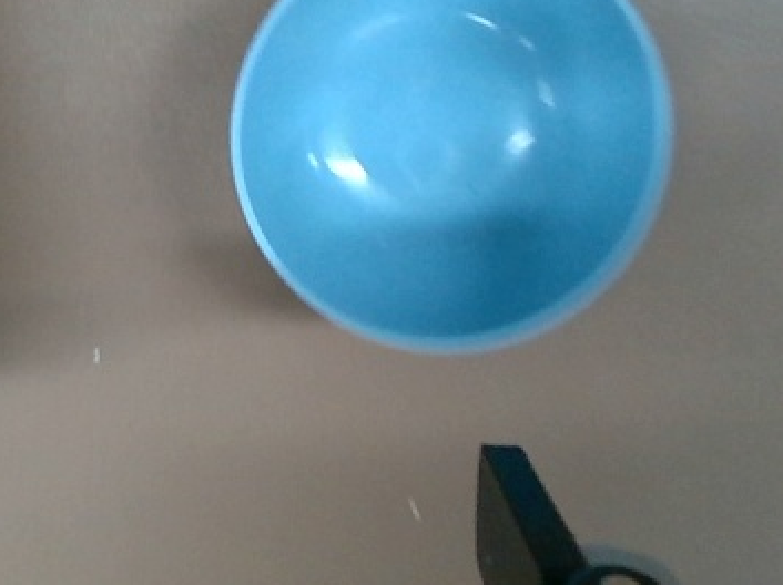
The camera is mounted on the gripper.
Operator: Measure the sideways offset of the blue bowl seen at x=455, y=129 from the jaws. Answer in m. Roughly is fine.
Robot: 0.07 right
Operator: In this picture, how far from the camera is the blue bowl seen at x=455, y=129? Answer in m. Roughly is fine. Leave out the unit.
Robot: 0.31
